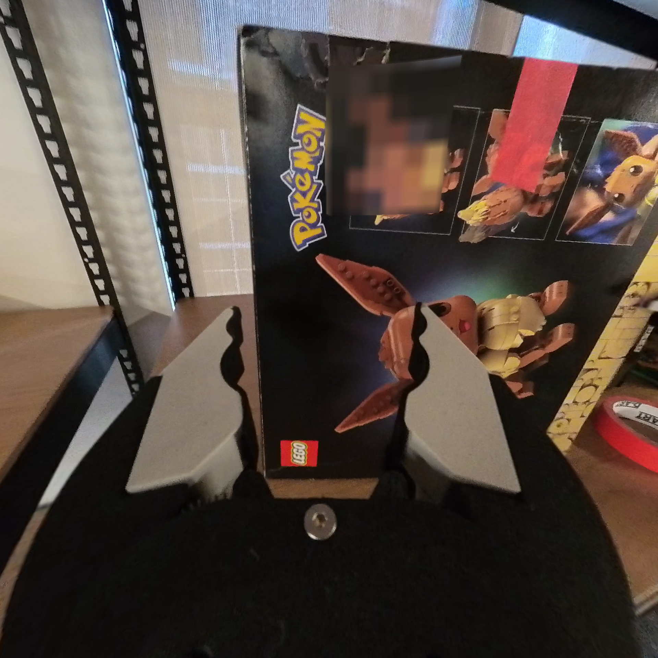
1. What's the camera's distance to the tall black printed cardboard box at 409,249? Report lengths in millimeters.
Approximately 152 mm.
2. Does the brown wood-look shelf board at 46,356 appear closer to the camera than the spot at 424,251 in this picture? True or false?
False.
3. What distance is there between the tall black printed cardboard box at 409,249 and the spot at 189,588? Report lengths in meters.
Approximately 0.153 m.
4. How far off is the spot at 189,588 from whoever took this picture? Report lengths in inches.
Approximately 1.7 in.
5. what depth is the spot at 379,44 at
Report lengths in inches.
Approximately 4.5 in.
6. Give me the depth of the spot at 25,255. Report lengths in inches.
Approximately 18.4 in.
